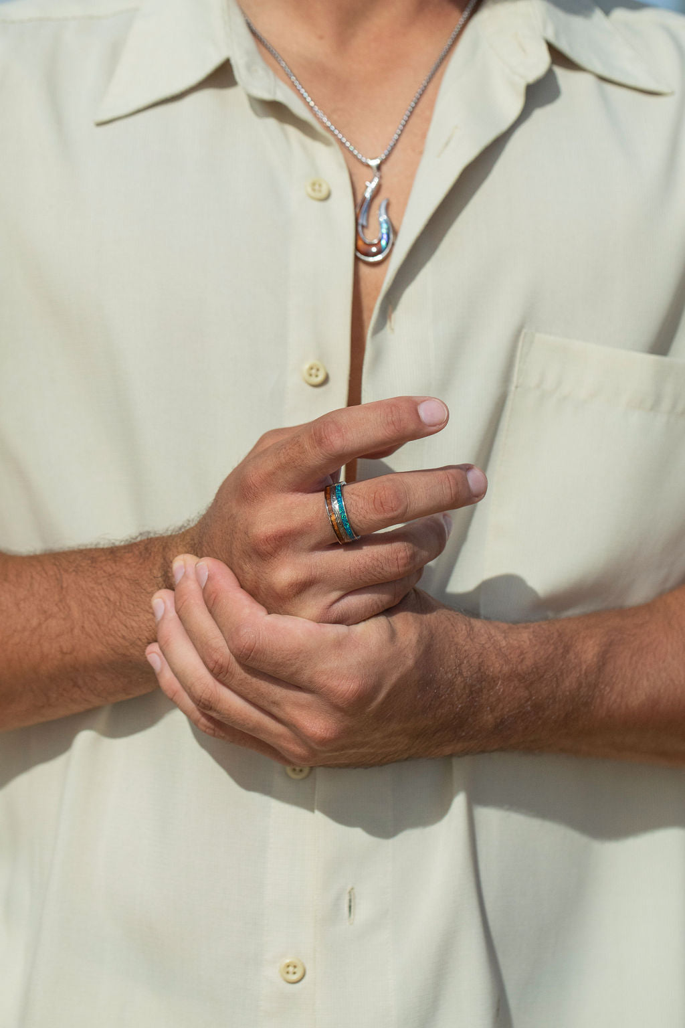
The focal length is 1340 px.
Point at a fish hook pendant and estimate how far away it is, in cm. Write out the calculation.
Pixel: (384, 225)
Endpoints: (373, 162), (374, 263)
Size in pixels = √((374 - 373)² + (263 - 162)²) = 101 px
True size ≈ 4.4 cm
Depth = focal length × true size / size in pixels = 1340 × 4.4 / 101 = 58.4 cm
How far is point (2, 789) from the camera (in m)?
0.601
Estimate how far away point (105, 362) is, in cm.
57.2
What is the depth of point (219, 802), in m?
0.563
